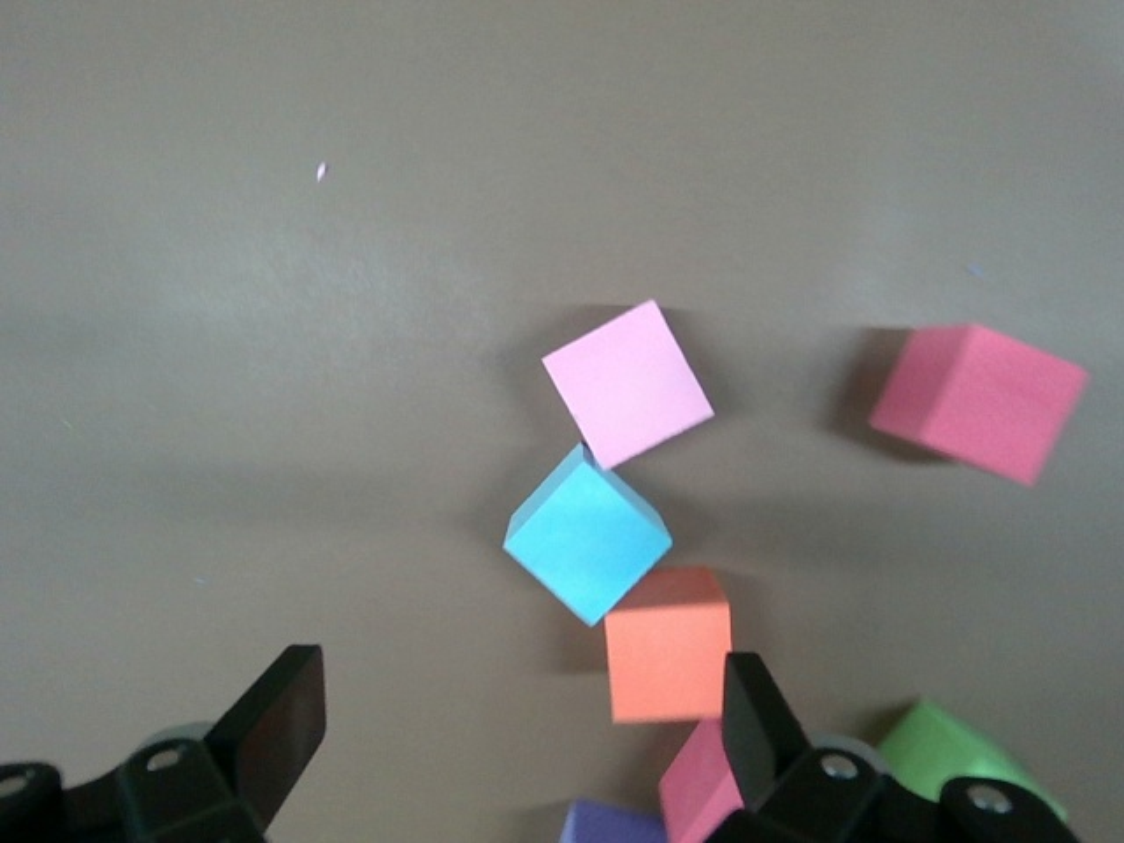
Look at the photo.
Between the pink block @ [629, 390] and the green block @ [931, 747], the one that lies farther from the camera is the green block.
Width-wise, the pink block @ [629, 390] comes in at 6cm.
